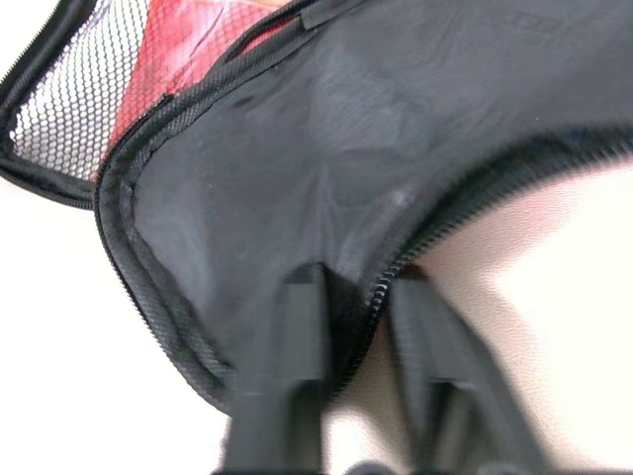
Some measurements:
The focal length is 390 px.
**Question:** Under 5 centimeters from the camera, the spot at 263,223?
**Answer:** Nope

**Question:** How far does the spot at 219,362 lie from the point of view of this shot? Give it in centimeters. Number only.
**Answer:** 9.5

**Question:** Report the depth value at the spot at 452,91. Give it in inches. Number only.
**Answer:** 4.5

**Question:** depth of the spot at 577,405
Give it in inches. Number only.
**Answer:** 3.3

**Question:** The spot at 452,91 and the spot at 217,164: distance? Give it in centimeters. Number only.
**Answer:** 7.7

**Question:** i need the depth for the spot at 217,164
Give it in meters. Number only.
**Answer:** 0.128

